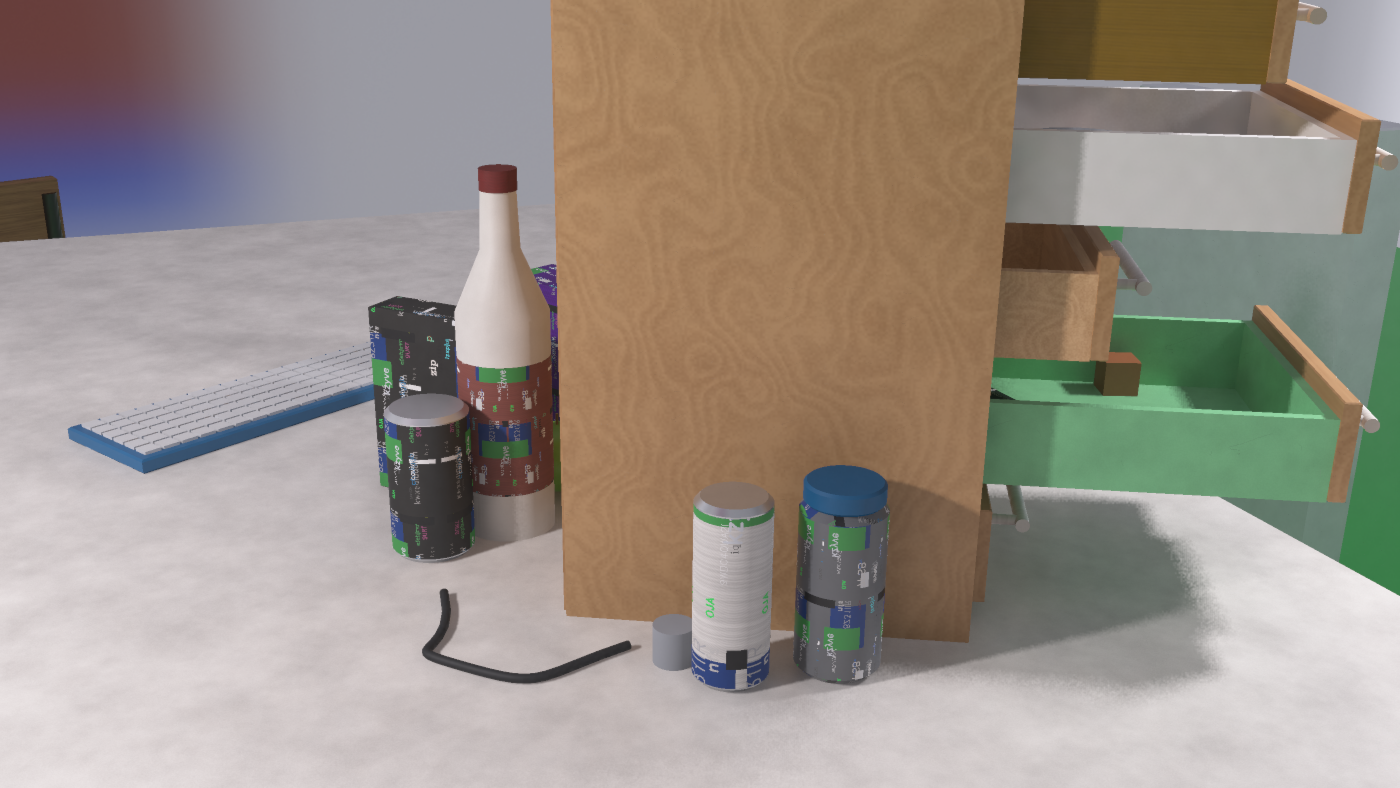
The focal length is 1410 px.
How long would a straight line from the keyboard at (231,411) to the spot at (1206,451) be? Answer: 36.0 in
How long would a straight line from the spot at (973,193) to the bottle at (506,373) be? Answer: 15.8 in
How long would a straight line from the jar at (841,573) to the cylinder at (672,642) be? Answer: 5.1 in
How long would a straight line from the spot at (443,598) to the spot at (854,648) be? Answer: 12.4 in
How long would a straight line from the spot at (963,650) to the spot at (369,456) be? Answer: 23.9 in
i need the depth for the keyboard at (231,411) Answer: 54.8 in
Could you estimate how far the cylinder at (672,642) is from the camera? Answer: 37.9 in
